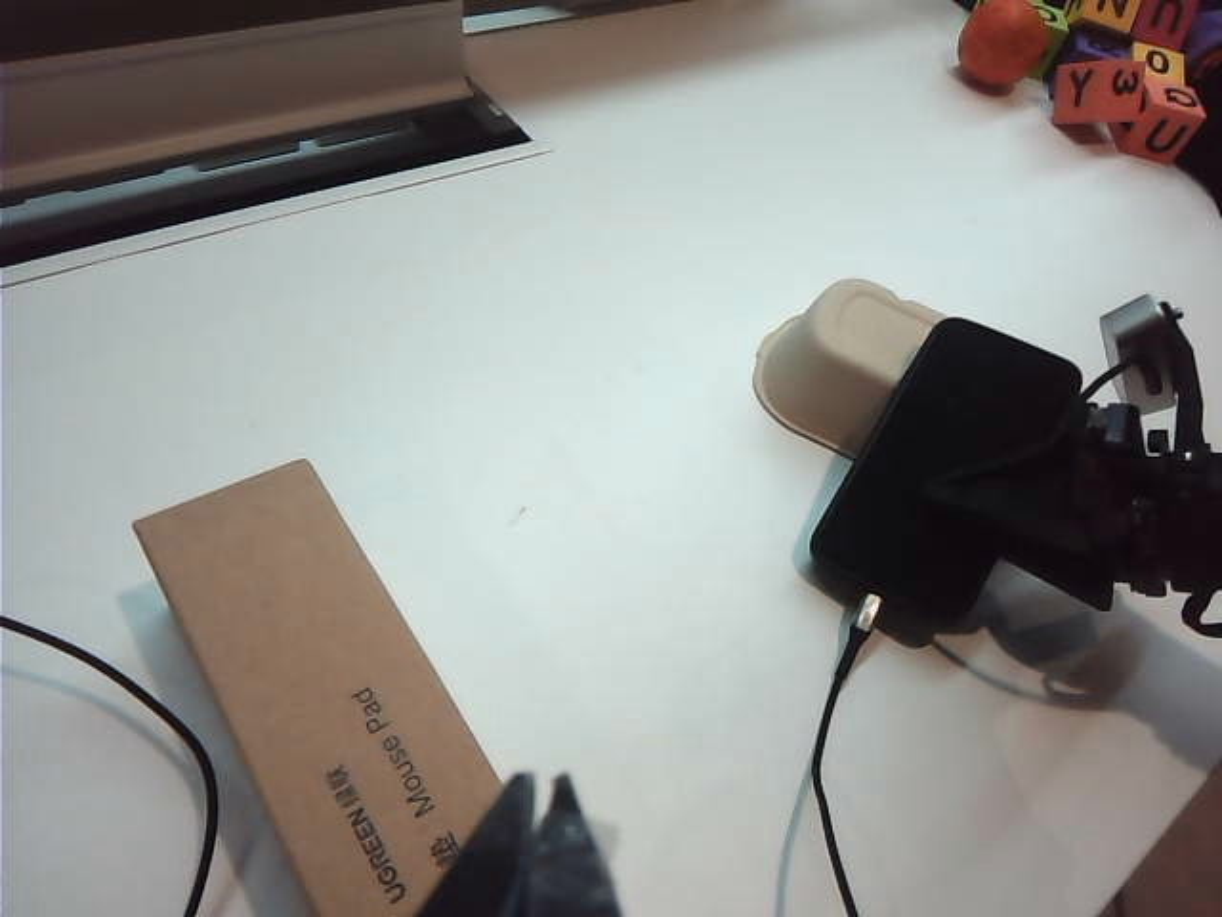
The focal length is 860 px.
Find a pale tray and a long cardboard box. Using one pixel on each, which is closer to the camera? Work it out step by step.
Pale tray: at (831, 356), depth ≈ 47.7 cm
Long cardboard box: at (306, 648), depth ≈ 30.0 cm
Depths: 30.0 < 47.7
Closer to the camera: long cardboard box
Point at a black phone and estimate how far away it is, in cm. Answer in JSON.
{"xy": [944, 469], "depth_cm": 44.4}
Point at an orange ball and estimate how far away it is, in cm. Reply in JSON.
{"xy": [1001, 42], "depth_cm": 79.0}
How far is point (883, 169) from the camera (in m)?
0.704
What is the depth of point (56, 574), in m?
0.366
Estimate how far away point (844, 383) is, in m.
0.478
